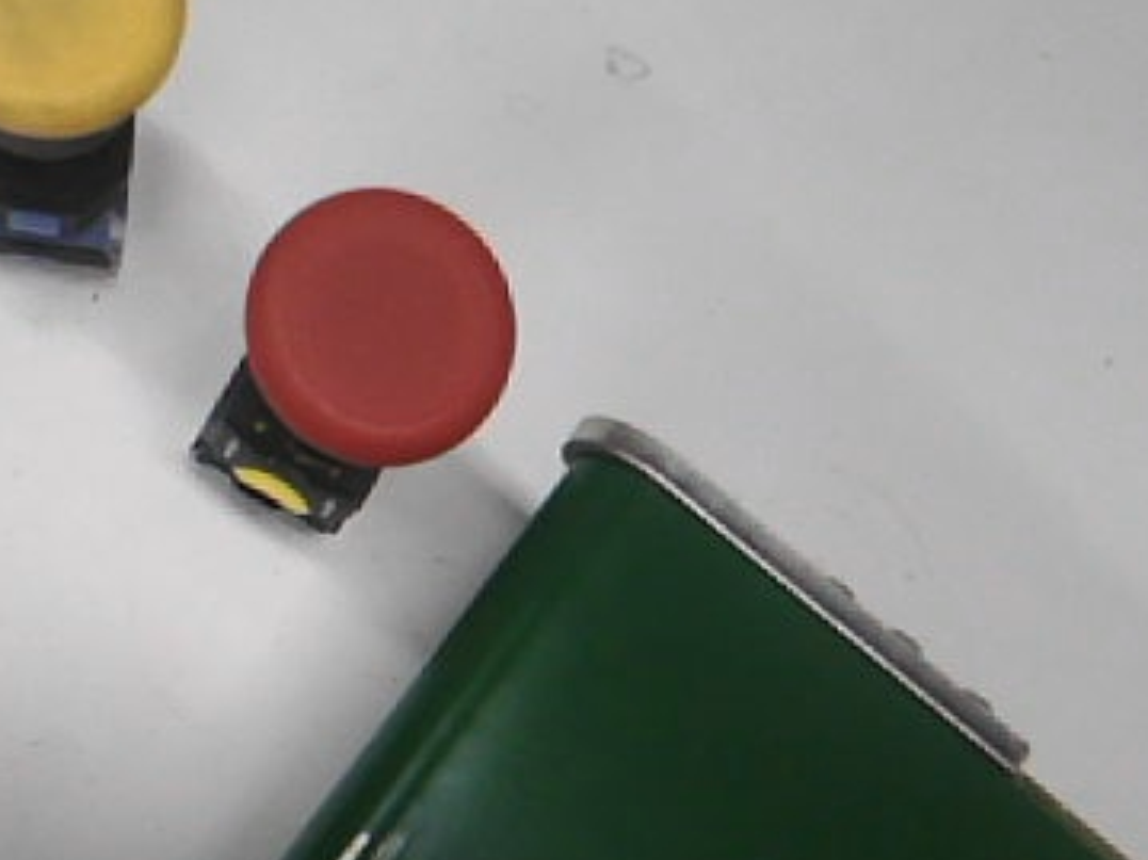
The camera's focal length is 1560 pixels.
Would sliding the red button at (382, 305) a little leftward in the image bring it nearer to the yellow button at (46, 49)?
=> yes
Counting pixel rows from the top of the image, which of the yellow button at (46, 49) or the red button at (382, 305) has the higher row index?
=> the red button
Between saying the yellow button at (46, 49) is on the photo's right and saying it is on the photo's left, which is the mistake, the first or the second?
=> the first
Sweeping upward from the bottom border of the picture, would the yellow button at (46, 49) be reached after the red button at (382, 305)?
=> yes
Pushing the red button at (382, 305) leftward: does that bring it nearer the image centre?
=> no
